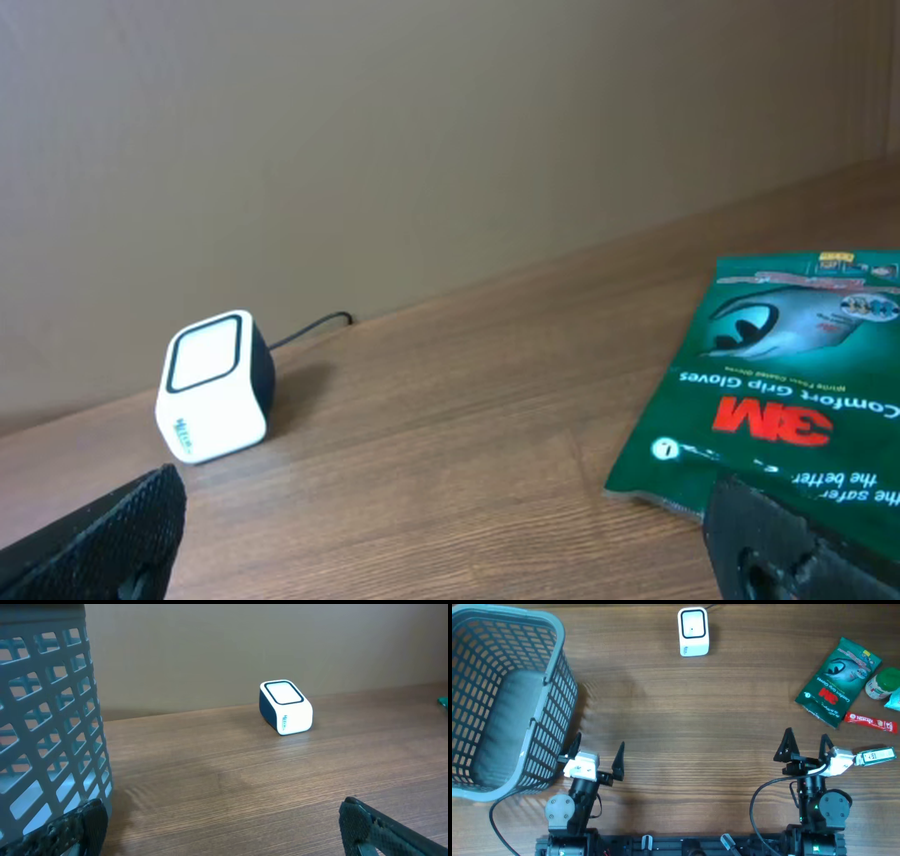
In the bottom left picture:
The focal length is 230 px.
How much should the hand move up or down, in its own frame, to line up with the large grey plastic basket at (42,723)?
0.004 m up in the tool frame.
How far must the end effector move forward until its tips are level with the large grey plastic basket at (42,723)?
Looks like 0.080 m.
What is the lateral distance, with direction, from the gripper tips to the large grey plastic basket at (42,723)?
Probably 0.134 m left.
